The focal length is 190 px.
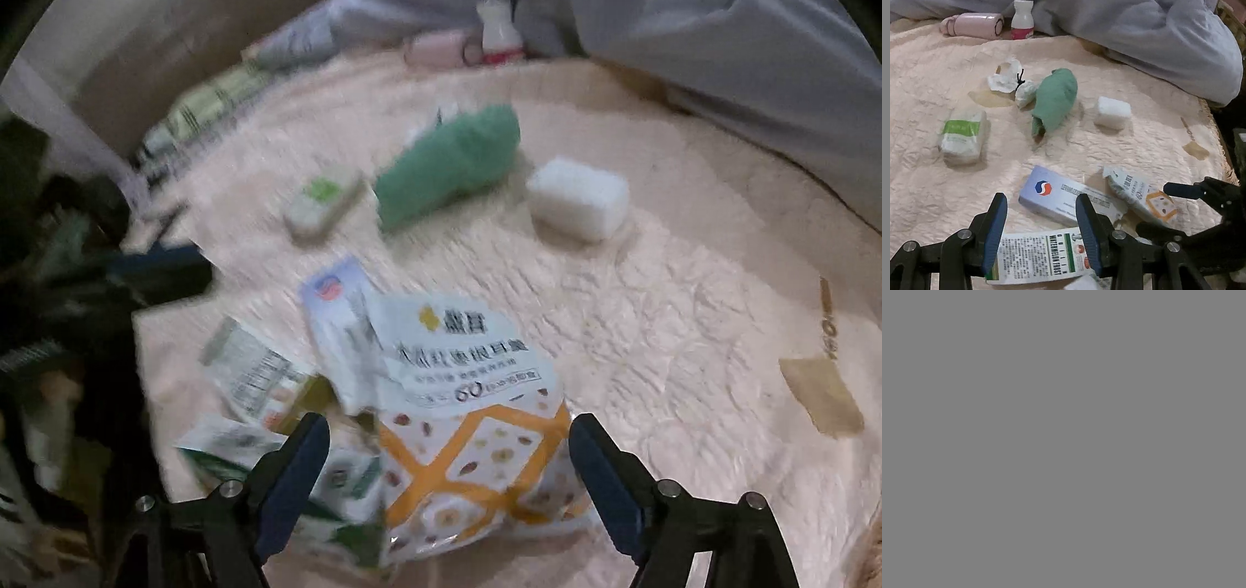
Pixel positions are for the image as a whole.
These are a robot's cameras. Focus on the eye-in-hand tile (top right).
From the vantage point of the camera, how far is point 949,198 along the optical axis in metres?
0.178

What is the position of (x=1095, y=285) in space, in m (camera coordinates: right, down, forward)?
(0.028, 0.117, 0.129)

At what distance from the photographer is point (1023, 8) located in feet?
1.018

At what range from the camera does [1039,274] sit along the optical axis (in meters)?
0.139

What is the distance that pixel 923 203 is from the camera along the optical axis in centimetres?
16.2

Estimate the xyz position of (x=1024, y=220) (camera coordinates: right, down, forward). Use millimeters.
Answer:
(-46, 82, 191)

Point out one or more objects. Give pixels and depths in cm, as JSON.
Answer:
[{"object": "flat white-and-green cardboard box", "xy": [1034, 258], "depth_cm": 14.7}]

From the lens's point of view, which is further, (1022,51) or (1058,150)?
(1022,51)

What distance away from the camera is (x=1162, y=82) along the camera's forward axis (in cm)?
35.9

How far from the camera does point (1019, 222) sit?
0.619 ft

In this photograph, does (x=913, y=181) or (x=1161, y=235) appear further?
(x=913, y=181)

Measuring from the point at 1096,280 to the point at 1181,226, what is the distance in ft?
0.538

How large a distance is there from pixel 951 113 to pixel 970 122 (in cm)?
4.9

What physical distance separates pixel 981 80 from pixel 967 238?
0.945 ft

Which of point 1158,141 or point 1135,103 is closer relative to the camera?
point 1158,141

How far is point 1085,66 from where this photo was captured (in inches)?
14.52

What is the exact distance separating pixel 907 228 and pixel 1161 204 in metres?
0.293

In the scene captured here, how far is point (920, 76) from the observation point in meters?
0.254
